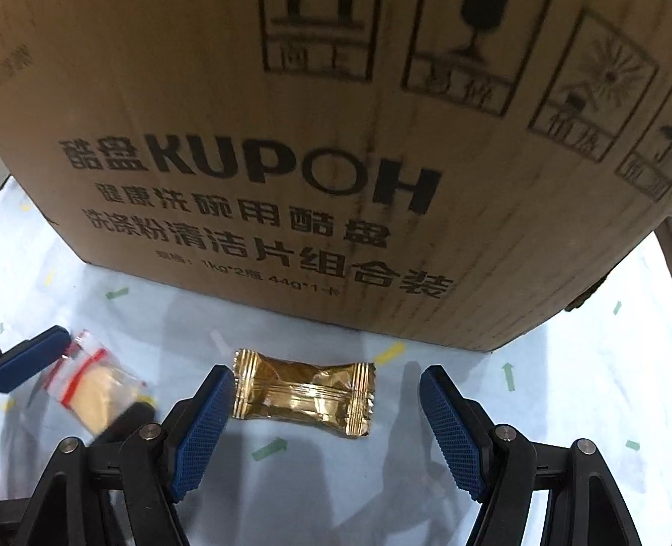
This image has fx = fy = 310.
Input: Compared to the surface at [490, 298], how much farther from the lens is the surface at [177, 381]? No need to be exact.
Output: 33 mm
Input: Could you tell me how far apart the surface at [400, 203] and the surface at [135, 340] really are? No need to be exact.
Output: 137 mm
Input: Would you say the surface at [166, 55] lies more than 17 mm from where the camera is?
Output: yep
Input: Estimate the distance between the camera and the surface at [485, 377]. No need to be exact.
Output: 128 mm
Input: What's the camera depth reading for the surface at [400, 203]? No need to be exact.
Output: 62 mm
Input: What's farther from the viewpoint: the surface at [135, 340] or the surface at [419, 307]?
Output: the surface at [135, 340]
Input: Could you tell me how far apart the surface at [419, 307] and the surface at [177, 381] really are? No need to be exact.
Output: 107 mm
